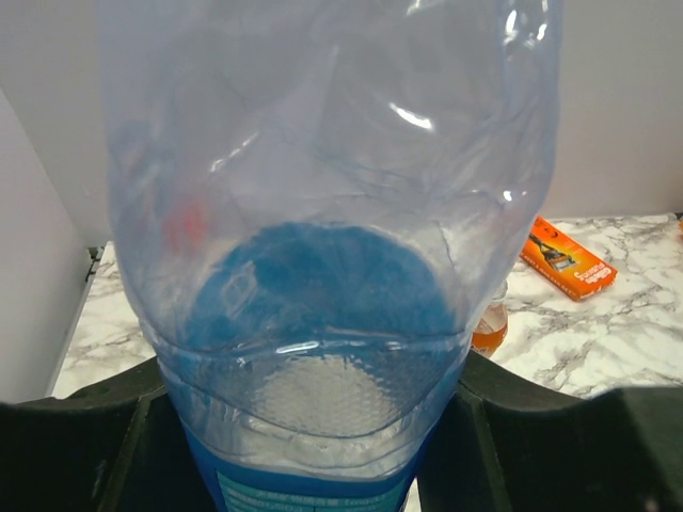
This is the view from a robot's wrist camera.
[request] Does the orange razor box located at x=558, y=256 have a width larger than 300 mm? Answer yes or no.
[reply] No
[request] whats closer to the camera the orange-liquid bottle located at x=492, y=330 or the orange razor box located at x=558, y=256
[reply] The orange-liquid bottle
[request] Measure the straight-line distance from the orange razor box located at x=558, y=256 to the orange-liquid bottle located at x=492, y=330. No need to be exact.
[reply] 40 cm
